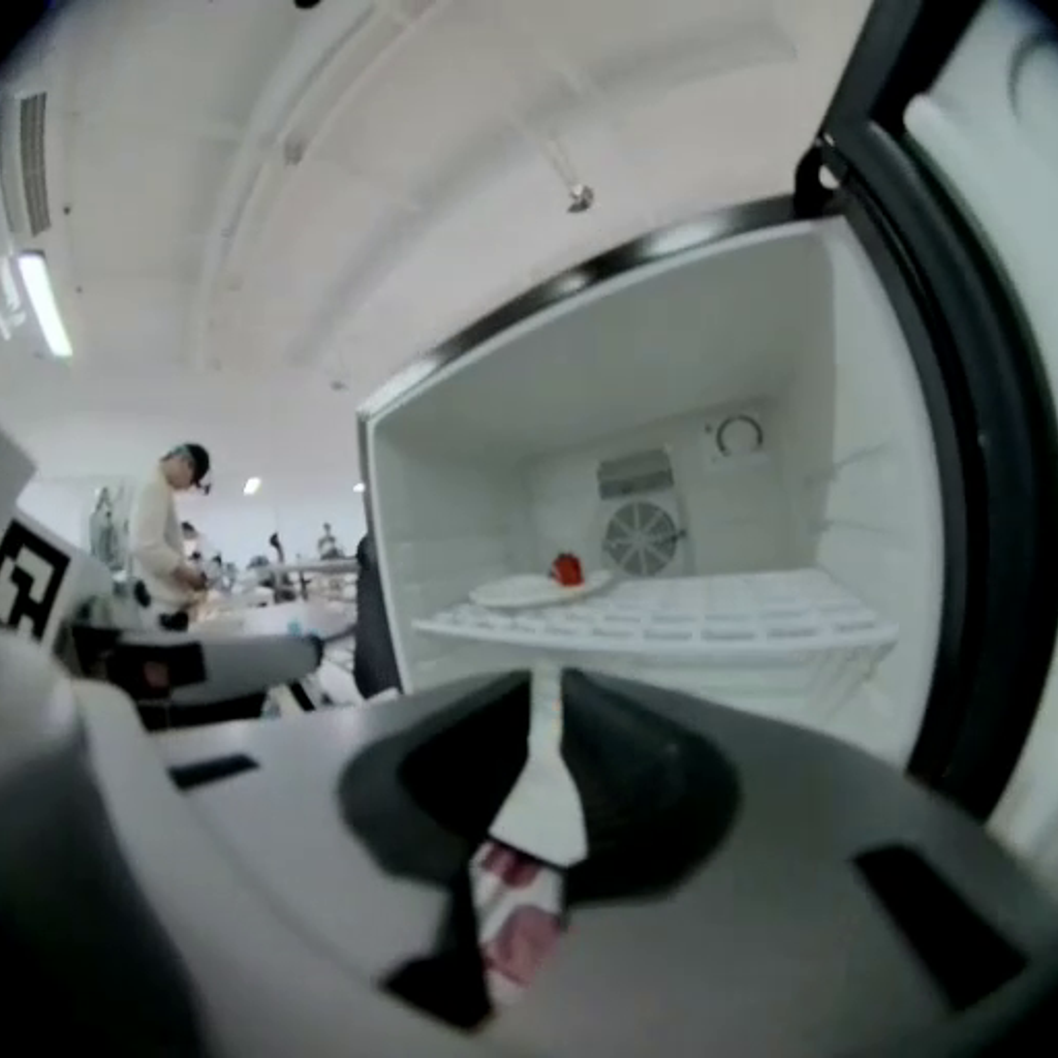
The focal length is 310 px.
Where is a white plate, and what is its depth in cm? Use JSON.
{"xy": [542, 594], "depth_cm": 29.2}
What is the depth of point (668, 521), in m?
0.33
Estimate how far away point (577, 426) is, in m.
0.33
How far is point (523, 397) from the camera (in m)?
0.25
